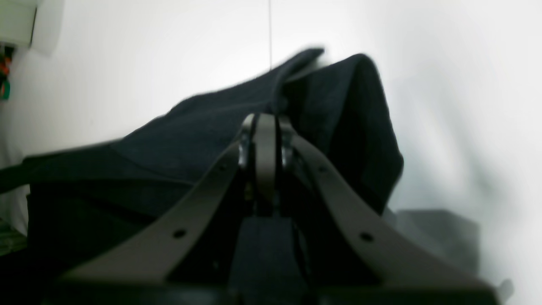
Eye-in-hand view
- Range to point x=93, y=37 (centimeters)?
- About 36.7 cm.
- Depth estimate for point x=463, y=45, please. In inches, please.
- About 5.8 in.
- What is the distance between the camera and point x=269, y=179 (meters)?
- About 0.095 m.
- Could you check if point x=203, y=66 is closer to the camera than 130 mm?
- No.
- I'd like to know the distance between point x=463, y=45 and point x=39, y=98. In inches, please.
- About 26.7 in.
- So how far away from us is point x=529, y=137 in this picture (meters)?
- About 0.132 m.
